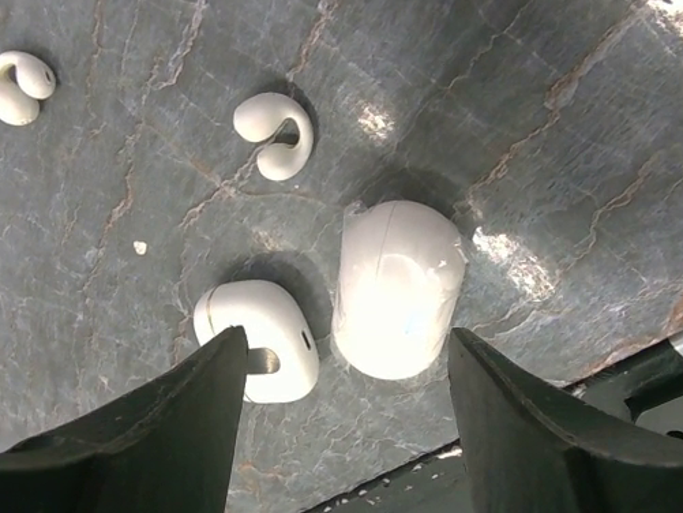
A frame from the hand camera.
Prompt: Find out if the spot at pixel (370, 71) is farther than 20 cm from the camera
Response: No

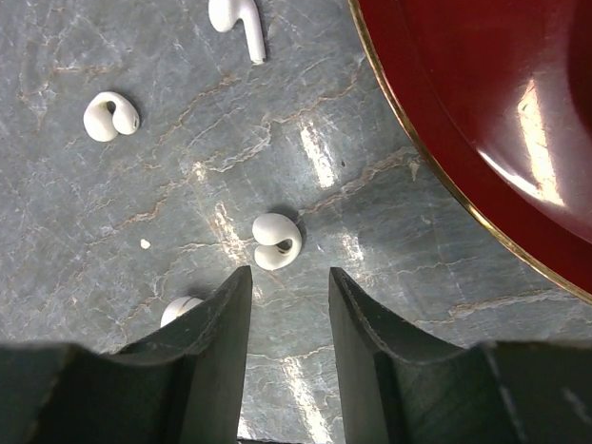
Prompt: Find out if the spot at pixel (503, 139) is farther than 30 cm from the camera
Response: No

